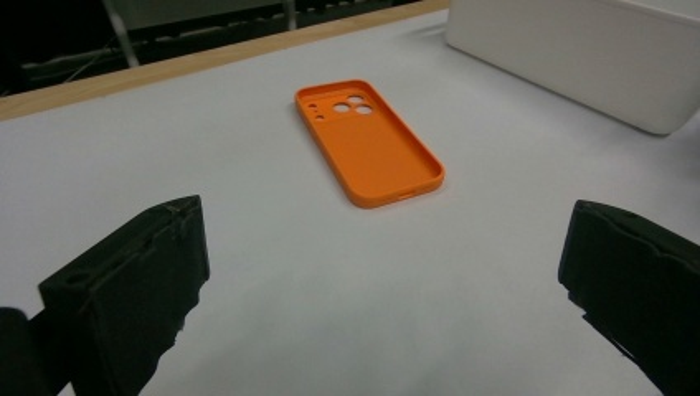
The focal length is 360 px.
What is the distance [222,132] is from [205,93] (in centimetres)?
7.5

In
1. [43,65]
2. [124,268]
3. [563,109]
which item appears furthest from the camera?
[43,65]

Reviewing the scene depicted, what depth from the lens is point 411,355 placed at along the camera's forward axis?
0.580 feet

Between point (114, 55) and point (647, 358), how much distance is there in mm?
2140

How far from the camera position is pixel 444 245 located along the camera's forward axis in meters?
0.227

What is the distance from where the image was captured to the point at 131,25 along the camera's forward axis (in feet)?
4.709

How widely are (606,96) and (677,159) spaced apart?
7.9 cm

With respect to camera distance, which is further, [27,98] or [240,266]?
[27,98]

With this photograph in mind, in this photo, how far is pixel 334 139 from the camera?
0.984ft

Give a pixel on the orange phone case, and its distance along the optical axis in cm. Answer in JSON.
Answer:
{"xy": [368, 142], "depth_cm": 29.8}

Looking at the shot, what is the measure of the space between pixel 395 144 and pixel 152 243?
0.816ft

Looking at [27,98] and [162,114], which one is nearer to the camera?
[162,114]

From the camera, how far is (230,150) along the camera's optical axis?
28.7 centimetres

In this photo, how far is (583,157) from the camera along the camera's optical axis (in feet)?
0.974

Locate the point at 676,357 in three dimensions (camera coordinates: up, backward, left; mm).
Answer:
(-28, -62, -57)

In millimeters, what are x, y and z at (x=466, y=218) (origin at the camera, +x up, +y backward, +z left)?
(-13, -243, -79)

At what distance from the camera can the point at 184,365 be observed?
170 millimetres

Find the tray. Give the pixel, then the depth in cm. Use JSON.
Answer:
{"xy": [578, 50], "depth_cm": 33.4}

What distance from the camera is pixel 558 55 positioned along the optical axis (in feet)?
1.145
